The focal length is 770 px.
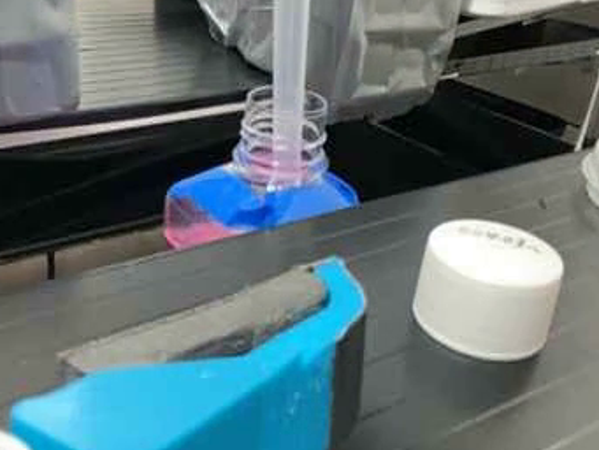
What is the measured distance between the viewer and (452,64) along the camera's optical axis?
20.38 inches

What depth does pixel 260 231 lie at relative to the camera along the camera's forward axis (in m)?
0.276

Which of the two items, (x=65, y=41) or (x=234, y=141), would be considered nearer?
(x=65, y=41)

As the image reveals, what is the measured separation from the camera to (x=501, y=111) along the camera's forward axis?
711 mm

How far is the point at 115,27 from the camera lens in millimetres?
520

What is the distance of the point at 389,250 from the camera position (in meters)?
0.275

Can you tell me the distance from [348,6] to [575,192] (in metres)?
0.141

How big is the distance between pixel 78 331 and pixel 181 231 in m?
0.118

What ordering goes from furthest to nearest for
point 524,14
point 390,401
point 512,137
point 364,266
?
point 512,137
point 524,14
point 364,266
point 390,401

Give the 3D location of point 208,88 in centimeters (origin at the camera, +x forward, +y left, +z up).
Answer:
(41.6, 5.0, 7.5)

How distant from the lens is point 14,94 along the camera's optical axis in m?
0.326

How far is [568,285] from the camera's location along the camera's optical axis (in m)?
0.270

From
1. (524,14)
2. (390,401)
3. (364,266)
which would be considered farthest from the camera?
(524,14)

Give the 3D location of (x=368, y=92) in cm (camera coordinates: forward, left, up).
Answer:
(41.8, -3.7, 7.3)

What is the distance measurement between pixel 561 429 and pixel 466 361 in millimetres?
31

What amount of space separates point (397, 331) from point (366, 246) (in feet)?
0.161

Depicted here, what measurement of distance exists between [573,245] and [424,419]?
0.417ft

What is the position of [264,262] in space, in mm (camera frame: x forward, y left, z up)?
(257, 12, -13)

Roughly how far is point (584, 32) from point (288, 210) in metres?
0.420

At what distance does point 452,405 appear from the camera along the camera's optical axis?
0.207 meters

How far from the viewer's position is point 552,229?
30.8 cm

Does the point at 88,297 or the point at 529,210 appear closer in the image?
the point at 88,297

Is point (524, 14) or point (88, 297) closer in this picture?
point (88, 297)
